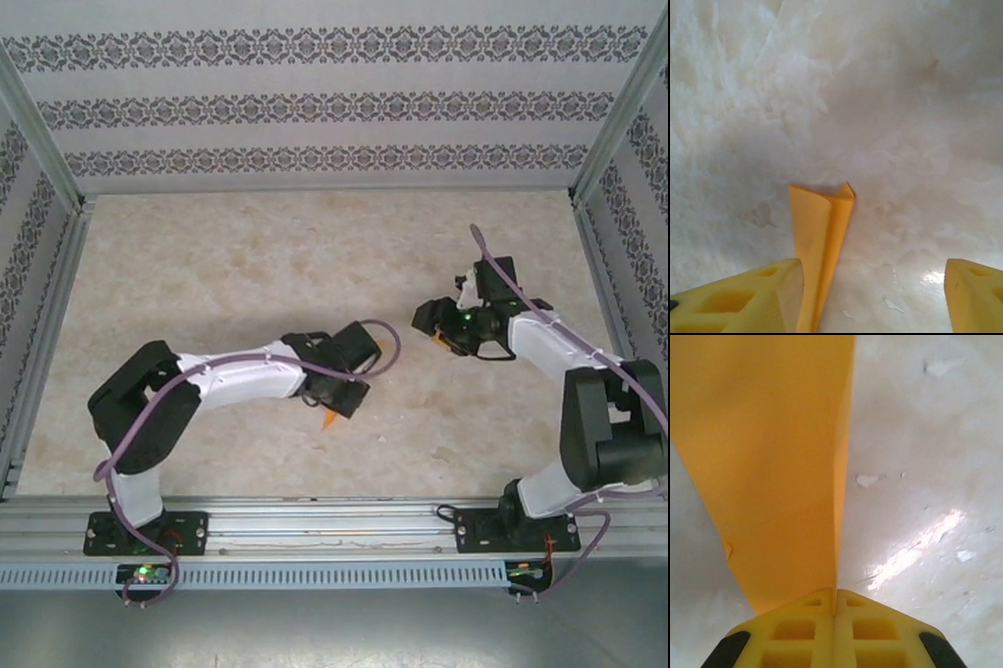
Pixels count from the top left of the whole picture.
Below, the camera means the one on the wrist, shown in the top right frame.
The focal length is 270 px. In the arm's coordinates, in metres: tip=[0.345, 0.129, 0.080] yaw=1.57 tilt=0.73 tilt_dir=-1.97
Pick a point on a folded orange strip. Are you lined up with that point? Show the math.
Folded orange strip: pixel (820, 243)
Where the gripper would land, going straight down: (957, 215)
Offset right in the image ≈ -0.109 m
Offset up in the image ≈ -0.047 m
Image right, in the arm's axes = (cos(yaw), sin(yaw)) = (cos(1.57), sin(1.57)) = (0.001, 1.000)
Image up, in the arm's axes = (-sin(yaw), cos(yaw)) = (-1.000, 0.001)
Move = offset right · image right + offset up · image up = -0.109 · (0.001, 1.000) + (-0.047) · (-1.000, 0.001) = (0.047, -0.109) m
Goal = tip + move = (0.345, 0.129) + (0.047, -0.109) = (0.392, 0.020) m
Distance to move = √(0.047² + (-0.109)²) = 0.119 m
Lined up (within 0.02 m)? 0.119 ≥ 0.02, so no
